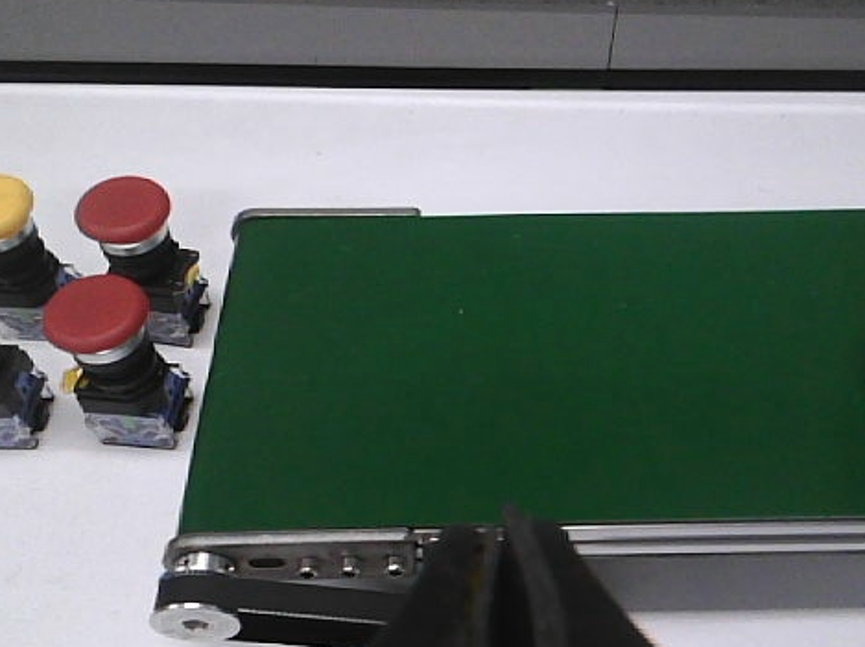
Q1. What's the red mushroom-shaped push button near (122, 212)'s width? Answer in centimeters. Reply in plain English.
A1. 3.7 centimeters, roughly.

